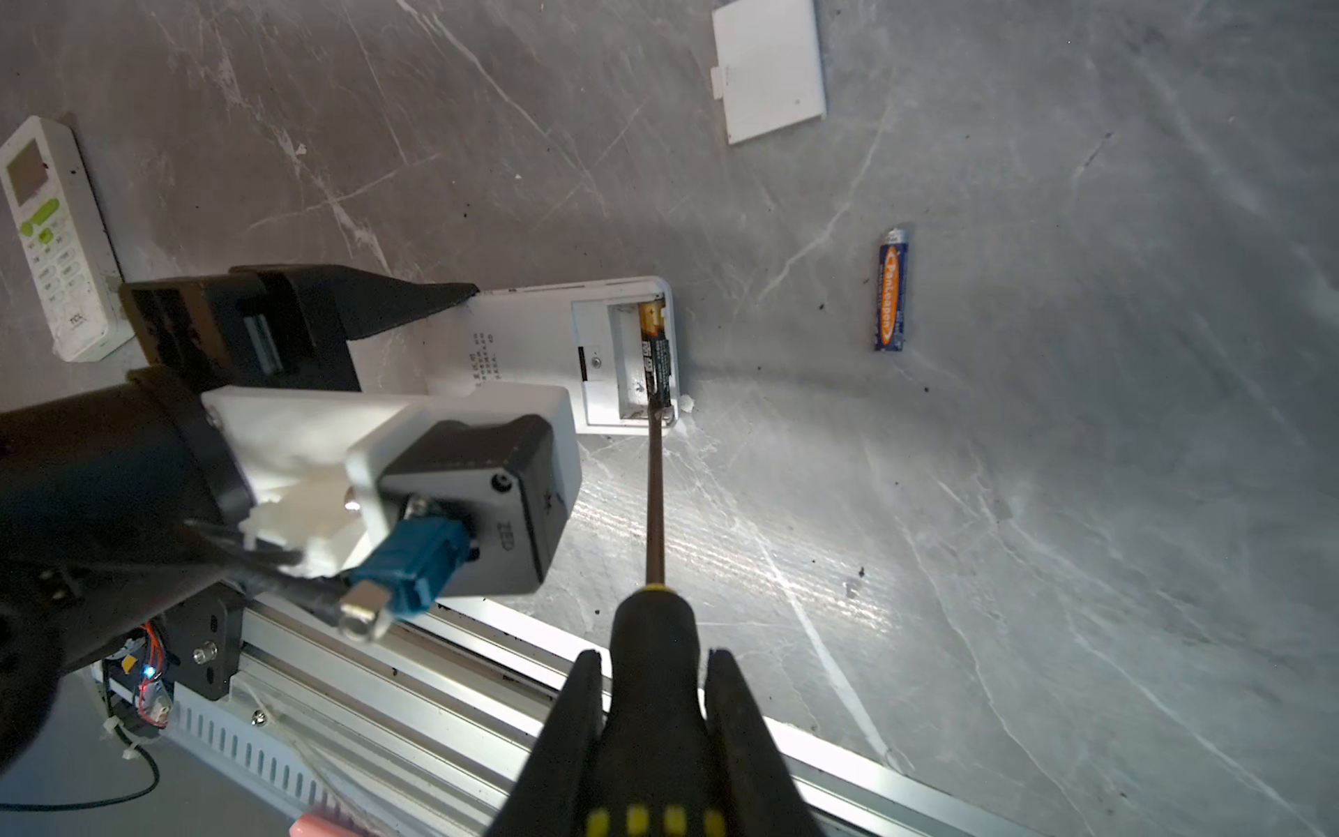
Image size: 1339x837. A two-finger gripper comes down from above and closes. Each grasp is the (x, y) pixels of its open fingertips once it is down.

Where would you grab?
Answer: [[846, 292], [932, 291]]

